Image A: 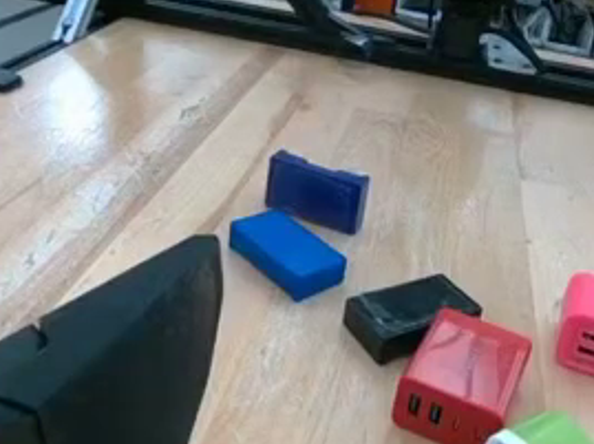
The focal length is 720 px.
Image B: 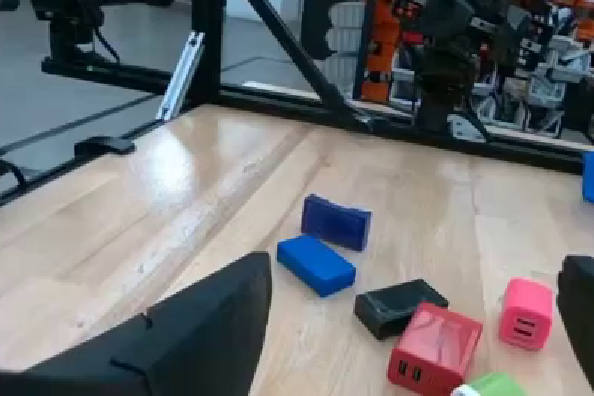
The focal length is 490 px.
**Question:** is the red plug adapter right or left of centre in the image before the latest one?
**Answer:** Right

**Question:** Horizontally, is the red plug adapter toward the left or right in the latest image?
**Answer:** Right

